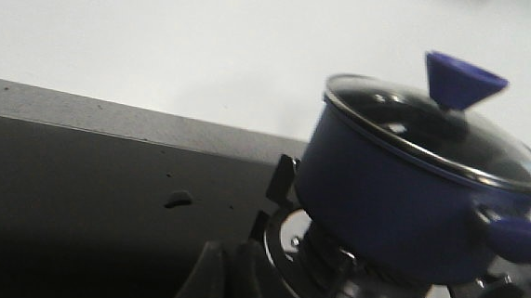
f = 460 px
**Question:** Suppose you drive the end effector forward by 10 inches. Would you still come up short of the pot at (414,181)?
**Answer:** Nope.

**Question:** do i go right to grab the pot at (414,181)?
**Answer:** Yep.

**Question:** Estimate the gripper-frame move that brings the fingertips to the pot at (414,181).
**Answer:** 4.4 inches right; 1.8 inches down; 6.0 inches forward.

